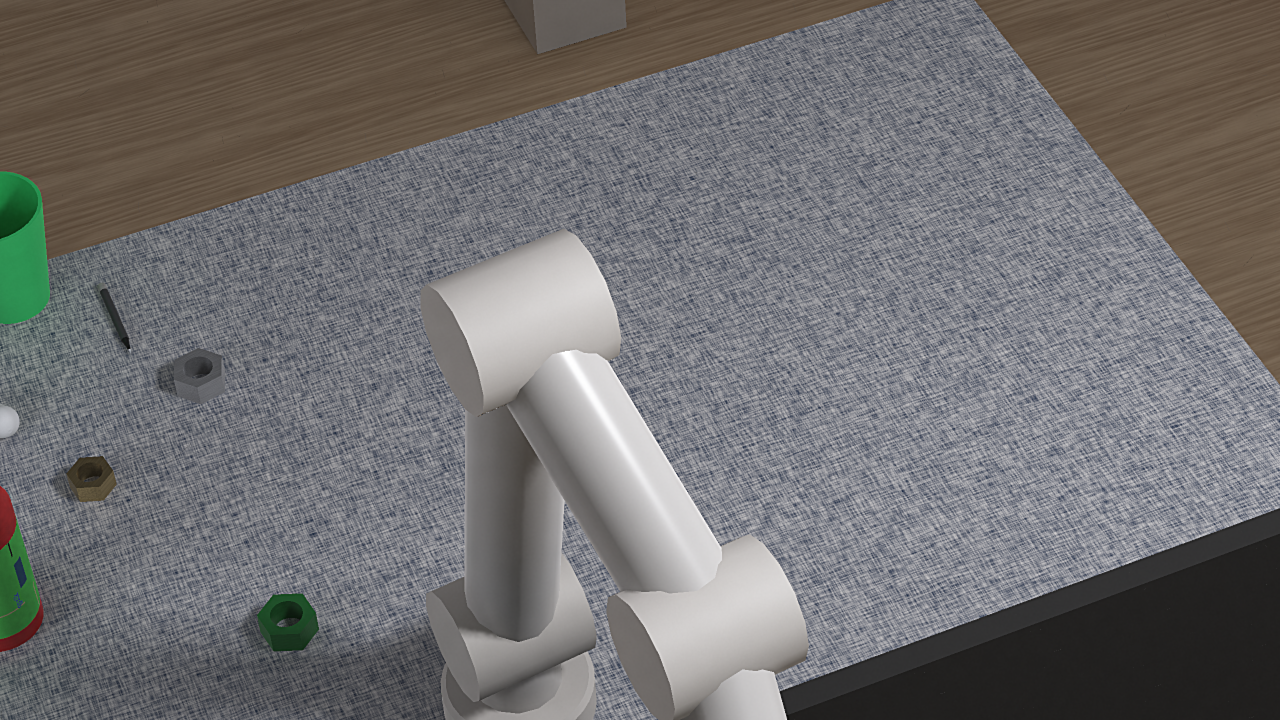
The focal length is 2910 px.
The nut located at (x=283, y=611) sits 2.19 meters from the camera.
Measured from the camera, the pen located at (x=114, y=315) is 2.42 meters away.
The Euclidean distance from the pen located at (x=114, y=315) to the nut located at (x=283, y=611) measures 0.36 meters.
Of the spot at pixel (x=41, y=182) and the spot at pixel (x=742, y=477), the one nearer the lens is the spot at pixel (x=742, y=477).
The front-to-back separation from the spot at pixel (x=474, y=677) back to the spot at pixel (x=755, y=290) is 0.40 meters.
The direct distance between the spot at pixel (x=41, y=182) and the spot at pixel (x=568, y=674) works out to 2.02 meters.
